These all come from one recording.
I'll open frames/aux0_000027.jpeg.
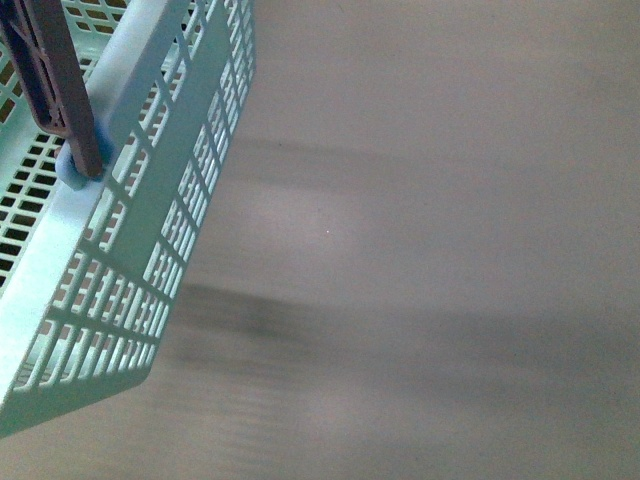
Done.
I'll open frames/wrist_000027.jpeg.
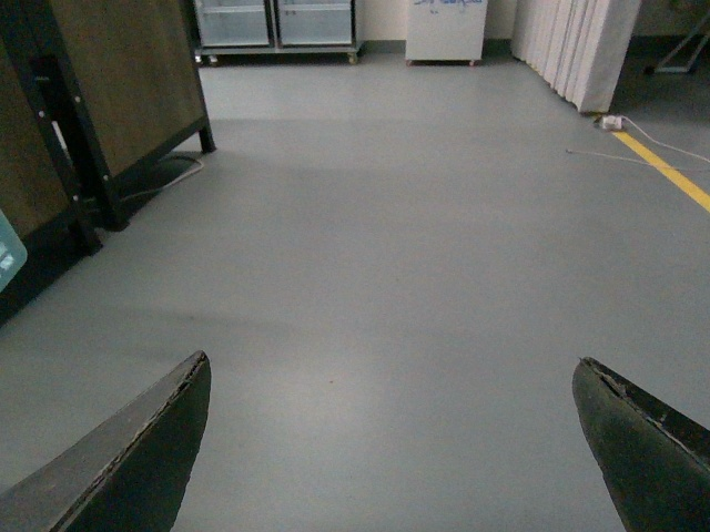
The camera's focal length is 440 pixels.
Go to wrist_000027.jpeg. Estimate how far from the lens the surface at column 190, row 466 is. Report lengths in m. It's about 0.089 meters away.
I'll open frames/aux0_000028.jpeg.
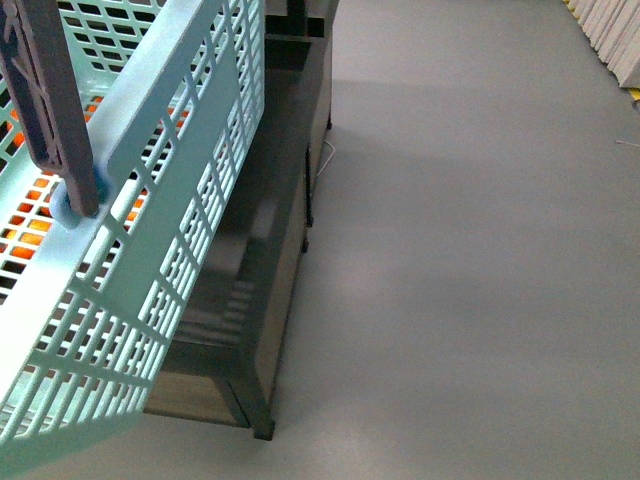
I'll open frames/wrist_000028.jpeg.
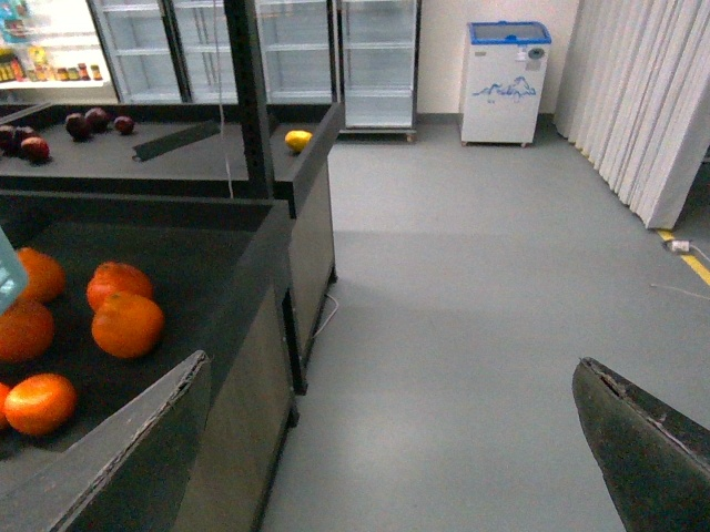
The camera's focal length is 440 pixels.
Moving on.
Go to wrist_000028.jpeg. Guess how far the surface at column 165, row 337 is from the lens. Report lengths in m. I'd estimate 0.707 meters.
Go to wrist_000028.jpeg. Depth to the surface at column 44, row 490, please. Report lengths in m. Approximately 0.062 meters.
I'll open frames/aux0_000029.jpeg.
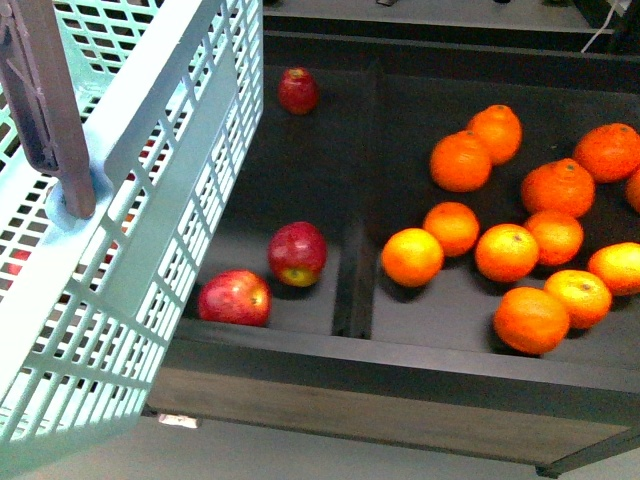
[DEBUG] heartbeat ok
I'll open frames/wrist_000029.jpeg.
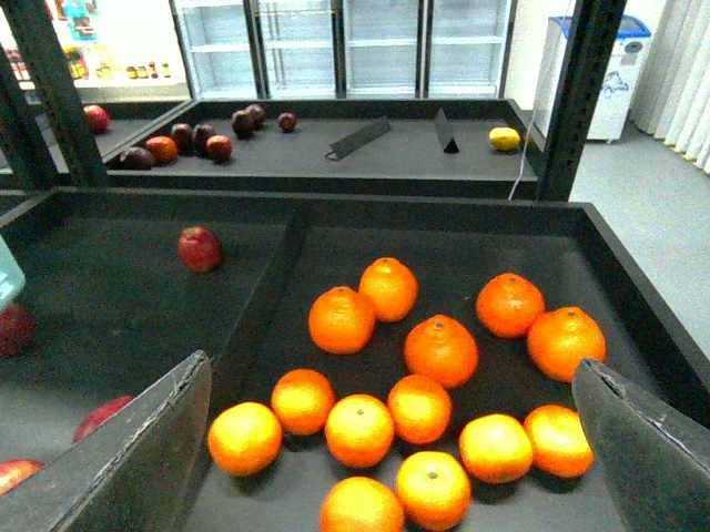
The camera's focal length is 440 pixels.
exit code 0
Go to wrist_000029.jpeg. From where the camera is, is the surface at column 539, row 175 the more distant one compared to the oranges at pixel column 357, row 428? Yes.
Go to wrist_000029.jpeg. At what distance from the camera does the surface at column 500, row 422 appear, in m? Approximately 0.471 meters.
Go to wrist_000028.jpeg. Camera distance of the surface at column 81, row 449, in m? 0.069 meters or so.
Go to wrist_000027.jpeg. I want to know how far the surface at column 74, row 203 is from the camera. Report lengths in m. I'd estimate 1.112 meters.
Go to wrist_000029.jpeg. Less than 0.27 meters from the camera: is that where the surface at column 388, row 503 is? No.
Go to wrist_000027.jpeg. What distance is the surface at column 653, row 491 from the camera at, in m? That's 0.077 meters.
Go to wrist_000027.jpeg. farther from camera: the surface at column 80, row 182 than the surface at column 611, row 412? Yes.
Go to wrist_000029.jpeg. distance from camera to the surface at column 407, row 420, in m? Depth: 0.498 meters.
